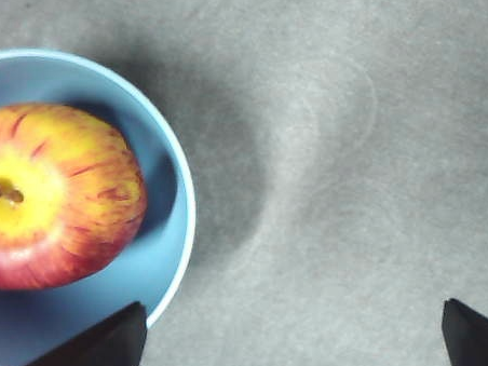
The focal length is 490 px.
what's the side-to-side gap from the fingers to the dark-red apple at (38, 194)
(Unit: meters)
Left: 0.090 m.
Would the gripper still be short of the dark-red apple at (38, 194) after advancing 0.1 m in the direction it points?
No.
